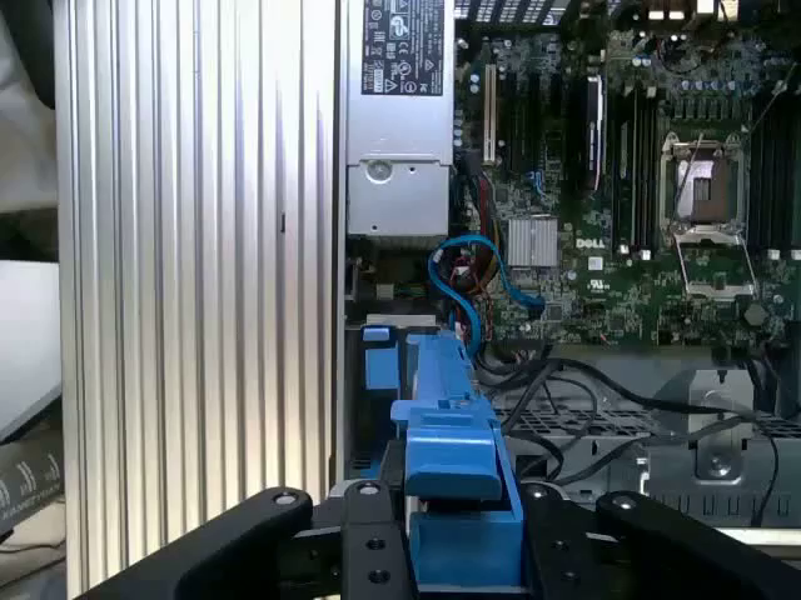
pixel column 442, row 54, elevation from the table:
16.4 cm
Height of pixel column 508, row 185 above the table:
2.2 cm
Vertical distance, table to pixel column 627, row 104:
3.2 cm
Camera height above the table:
47.0 cm
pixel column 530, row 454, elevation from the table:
9.4 cm
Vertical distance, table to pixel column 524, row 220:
2.8 cm
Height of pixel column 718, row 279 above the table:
2.0 cm
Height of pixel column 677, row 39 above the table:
3.2 cm
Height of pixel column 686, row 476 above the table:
9.7 cm
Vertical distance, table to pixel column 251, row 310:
0.0 cm
